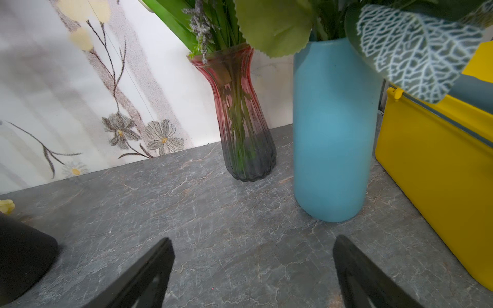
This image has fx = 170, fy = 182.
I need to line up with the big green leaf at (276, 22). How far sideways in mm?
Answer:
Something like 16 millimeters right.
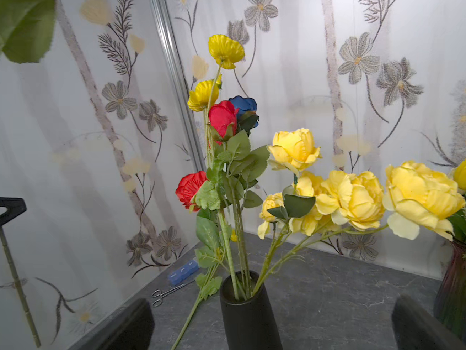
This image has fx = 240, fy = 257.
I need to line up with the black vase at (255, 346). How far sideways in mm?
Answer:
Something like 23 millimeters left.
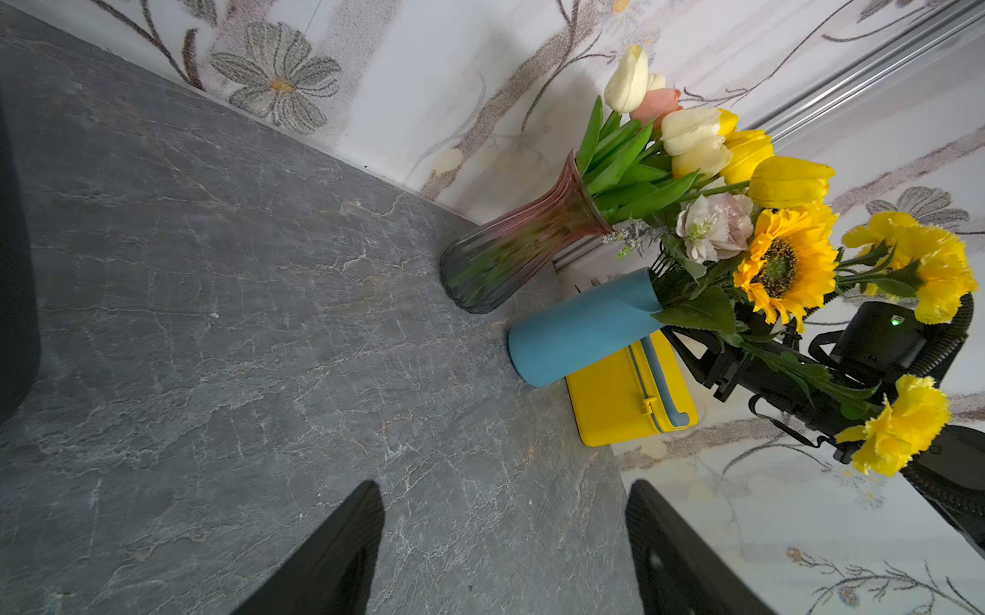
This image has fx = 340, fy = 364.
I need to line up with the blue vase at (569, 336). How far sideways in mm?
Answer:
Something like 90 millimeters right.
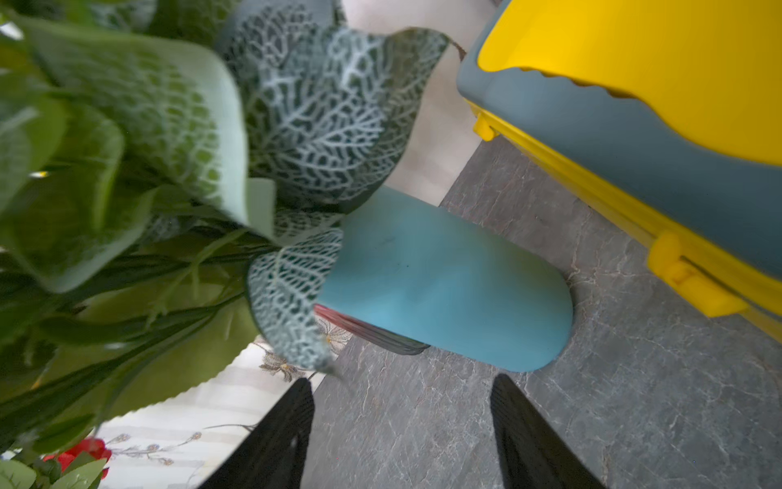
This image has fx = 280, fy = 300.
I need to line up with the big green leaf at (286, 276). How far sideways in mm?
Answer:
Something like 41 millimeters left.
